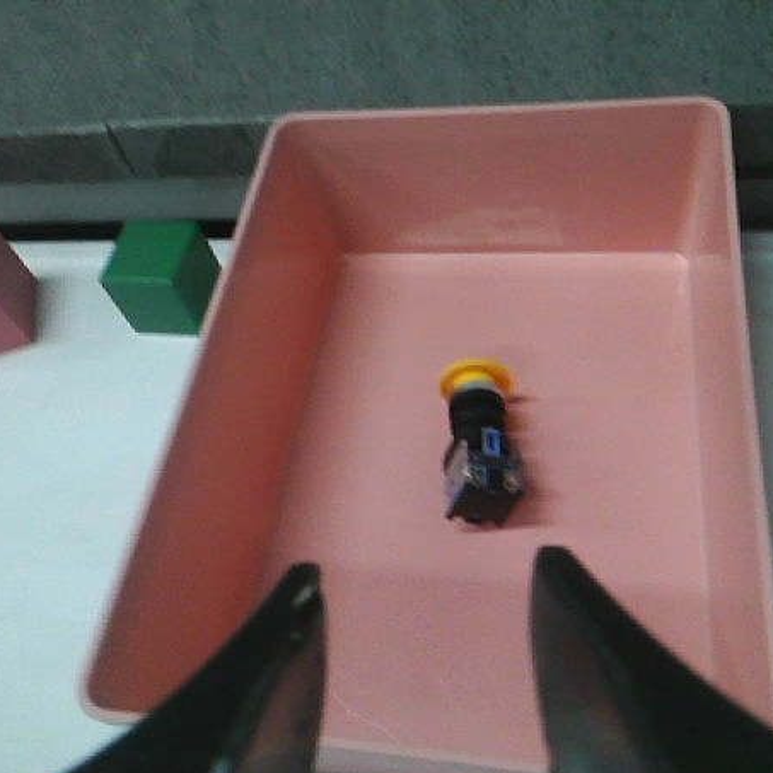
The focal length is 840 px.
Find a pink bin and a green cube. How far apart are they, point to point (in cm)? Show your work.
Pink bin: pixel (553, 239), depth ≈ 50.2 cm
Green cube: pixel (159, 277), depth ≈ 49.0 cm
Offset in the image plane ≈ 23.2 cm
Depth offset = 50.2 - 49.0 = 1.2 cm
Distance = √(offset in the image plane² + depth offset²) = √(23.2² + 1.2²) = 23.2 cm
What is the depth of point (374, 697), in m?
0.377
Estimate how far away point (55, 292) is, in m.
0.573
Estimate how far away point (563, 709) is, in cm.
9.8
